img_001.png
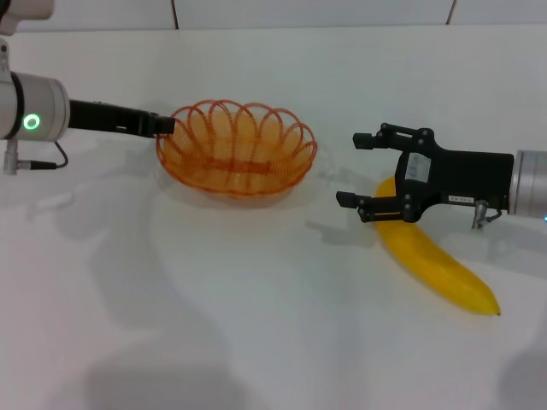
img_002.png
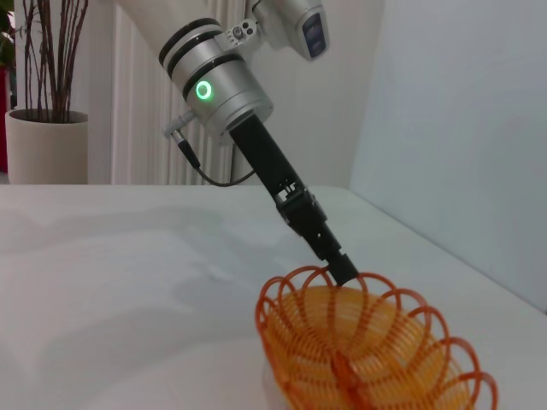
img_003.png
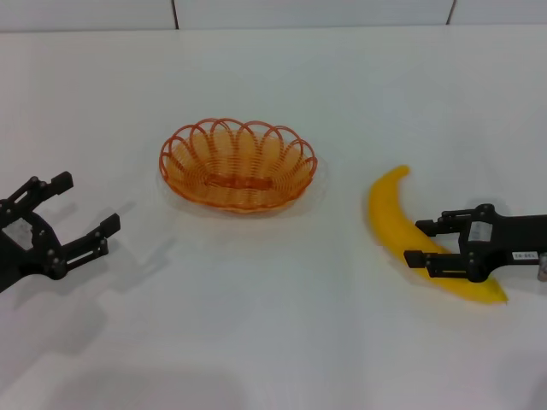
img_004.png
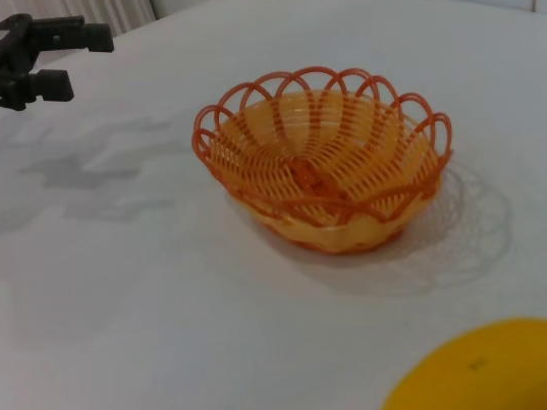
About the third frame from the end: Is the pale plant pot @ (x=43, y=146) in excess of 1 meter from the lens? yes
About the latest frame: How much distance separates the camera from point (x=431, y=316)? 0.27 meters
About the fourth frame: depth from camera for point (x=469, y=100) 0.43 meters
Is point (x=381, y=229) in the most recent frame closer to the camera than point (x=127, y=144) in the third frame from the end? yes
